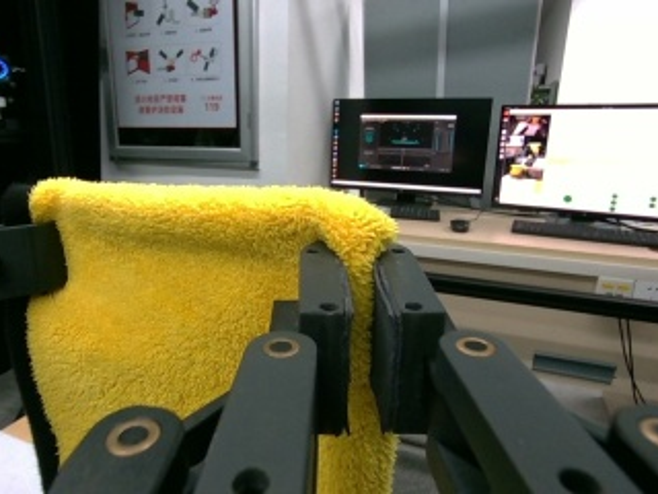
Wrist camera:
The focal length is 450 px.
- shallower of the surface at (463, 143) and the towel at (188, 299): the towel at (188, 299)
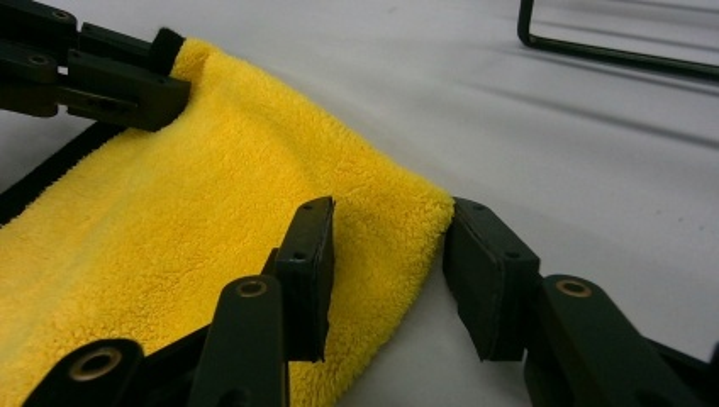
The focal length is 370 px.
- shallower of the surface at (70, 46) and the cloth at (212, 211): the cloth at (212, 211)
